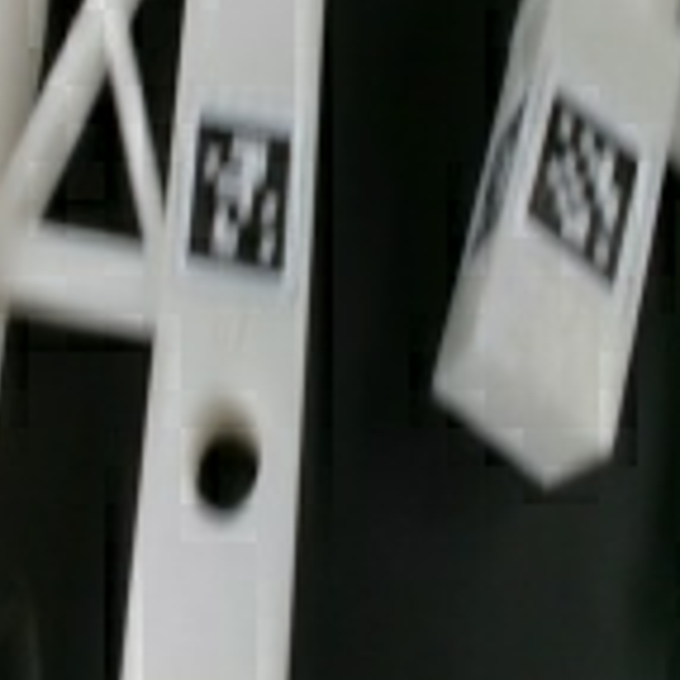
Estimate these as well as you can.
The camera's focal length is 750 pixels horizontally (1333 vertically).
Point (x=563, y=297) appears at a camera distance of 6.4 inches.
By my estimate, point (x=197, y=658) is 5.6 inches from the camera.
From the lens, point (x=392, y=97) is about 7.7 inches away.
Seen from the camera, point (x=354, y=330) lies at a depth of 7.3 inches.
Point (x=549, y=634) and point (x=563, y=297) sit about 1.8 inches from each other.
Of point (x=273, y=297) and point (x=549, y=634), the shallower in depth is point (x=273, y=297).
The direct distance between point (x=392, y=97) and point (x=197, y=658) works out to 3.8 inches.
